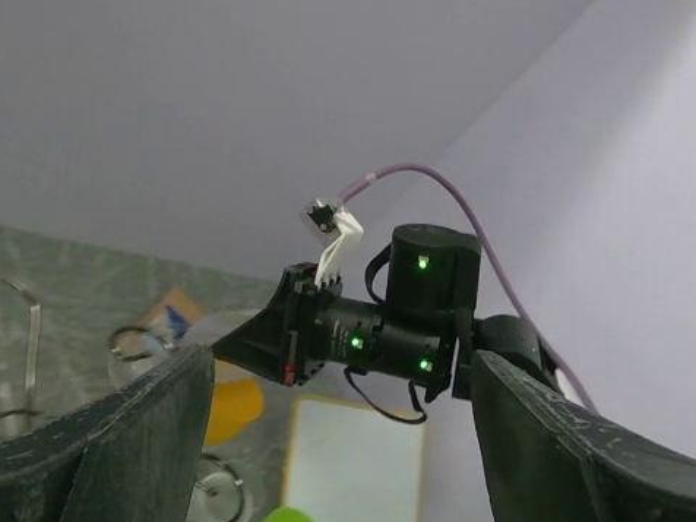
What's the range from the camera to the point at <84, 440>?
It's about 8.3 cm away.
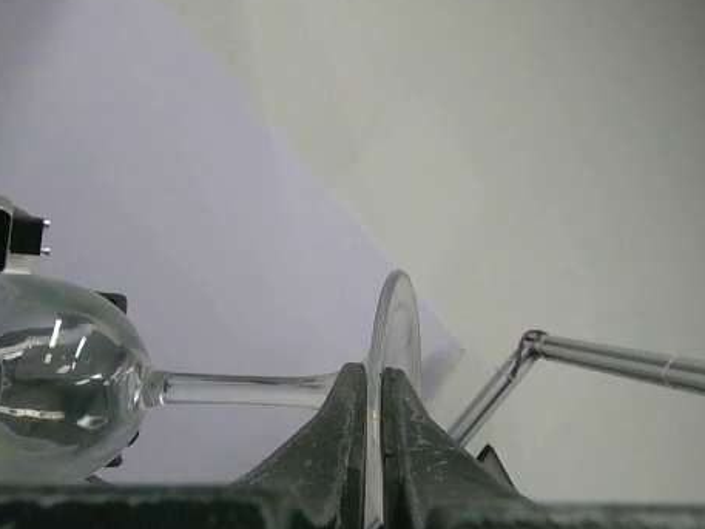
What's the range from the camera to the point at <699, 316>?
It's about 127.4 cm away.
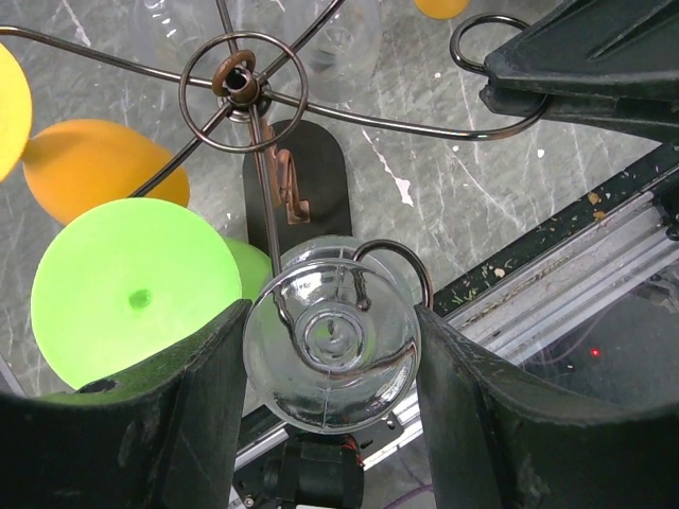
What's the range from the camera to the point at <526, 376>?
It's about 8.7 cm away.
